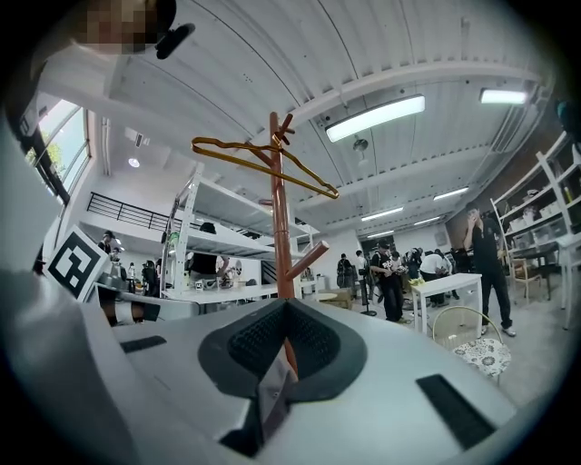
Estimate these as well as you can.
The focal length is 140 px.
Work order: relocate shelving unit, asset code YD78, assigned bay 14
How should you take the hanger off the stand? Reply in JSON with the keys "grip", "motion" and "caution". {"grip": "close gently on the hanger's thin frame", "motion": "lift it clear of the peg before pulling away", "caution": "avoid tipping the stand"}
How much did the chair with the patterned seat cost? Can't tell from the photo.
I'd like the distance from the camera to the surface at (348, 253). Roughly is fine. About 18 ft.
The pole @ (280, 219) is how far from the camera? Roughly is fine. About 1 ft.
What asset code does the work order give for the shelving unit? YD78
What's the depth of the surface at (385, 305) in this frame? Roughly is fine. About 7 ft.
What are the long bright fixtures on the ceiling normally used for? Lighting the room.
